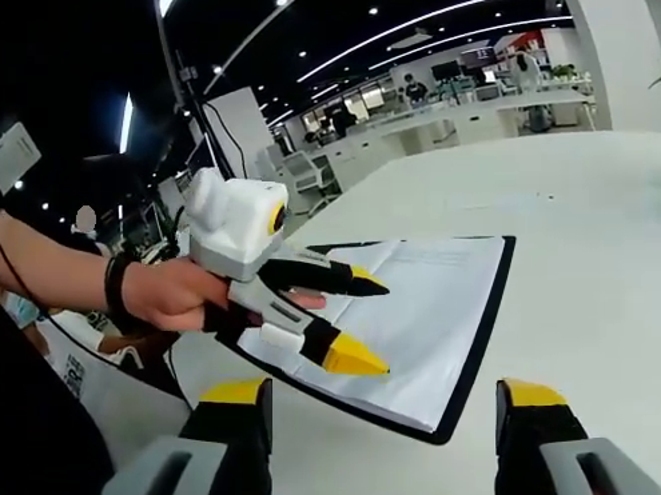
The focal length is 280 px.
From the lens, the spot at x=597, y=255 is about 0.24 metres away.
The spot at x=529, y=360 and the spot at x=533, y=122 differ in depth, and the closer of them is the spot at x=529, y=360.
Going straight from the spot at x=529, y=360 to the spot at x=512, y=367 covers 0.02 metres.
Between the spot at x=381, y=30 and the spot at x=497, y=108, the lens is nearest to the spot at x=497, y=108.
Between the spot at x=512, y=367 and the spot at x=299, y=196, the one more in the foreground is the spot at x=512, y=367.
